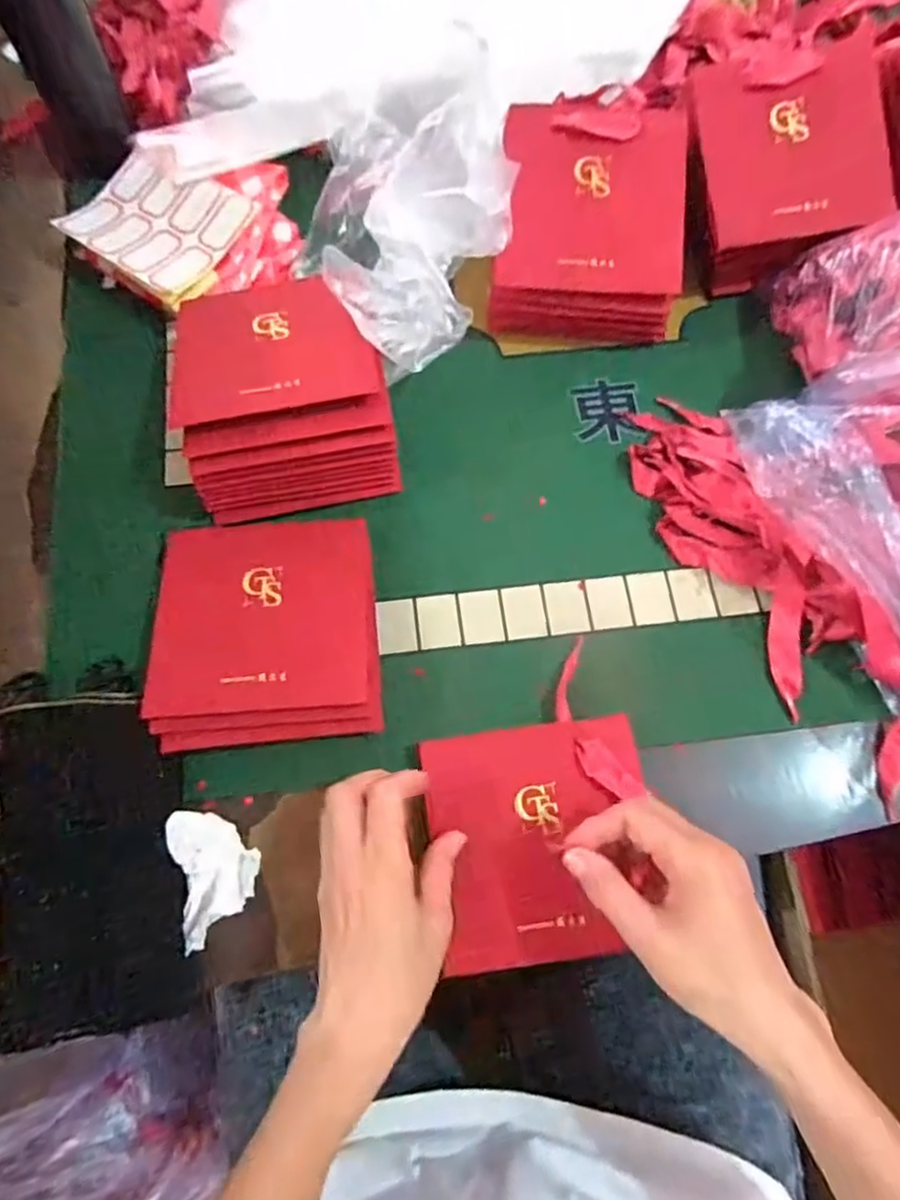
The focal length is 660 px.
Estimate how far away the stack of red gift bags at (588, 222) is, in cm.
51.4
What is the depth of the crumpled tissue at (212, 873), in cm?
41.1
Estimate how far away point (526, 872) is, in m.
0.41
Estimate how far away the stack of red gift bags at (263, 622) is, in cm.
45.1
